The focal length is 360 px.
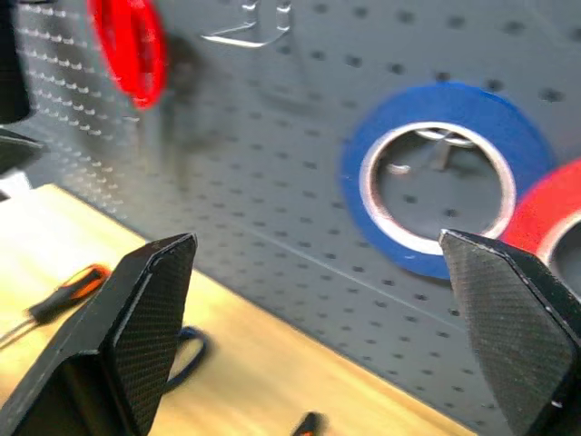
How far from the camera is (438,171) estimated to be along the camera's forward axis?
203 mm

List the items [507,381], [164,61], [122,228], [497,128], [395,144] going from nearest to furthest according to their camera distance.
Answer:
1. [507,381]
2. [497,128]
3. [395,144]
4. [164,61]
5. [122,228]

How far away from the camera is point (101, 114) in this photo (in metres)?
0.384

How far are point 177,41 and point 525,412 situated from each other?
0.953 ft

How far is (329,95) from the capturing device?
0.222 metres

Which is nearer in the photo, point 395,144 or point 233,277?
point 395,144

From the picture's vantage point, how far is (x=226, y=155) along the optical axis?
0.305 meters

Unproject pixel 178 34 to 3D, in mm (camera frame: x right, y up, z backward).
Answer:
(-81, 133, -264)

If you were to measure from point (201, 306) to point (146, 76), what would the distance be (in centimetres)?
23.6

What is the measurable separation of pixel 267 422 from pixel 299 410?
2.8 cm

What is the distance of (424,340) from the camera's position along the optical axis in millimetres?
285

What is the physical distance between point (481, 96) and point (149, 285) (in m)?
0.168

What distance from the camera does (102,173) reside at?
459 mm

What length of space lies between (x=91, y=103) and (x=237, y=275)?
0.804 feet

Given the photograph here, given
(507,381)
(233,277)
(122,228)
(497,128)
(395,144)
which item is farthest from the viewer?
(122,228)

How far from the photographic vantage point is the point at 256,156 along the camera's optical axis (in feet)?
0.937

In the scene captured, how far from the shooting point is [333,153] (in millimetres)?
242

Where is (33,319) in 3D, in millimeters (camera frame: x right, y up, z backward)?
(-257, -107, -354)

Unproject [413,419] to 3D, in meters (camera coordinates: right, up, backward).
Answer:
(0.102, -0.167, -0.286)

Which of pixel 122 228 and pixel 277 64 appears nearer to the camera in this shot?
pixel 277 64

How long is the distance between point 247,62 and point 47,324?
1.062 ft

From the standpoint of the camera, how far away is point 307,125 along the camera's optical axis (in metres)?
0.243

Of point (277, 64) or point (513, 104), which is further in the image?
point (277, 64)
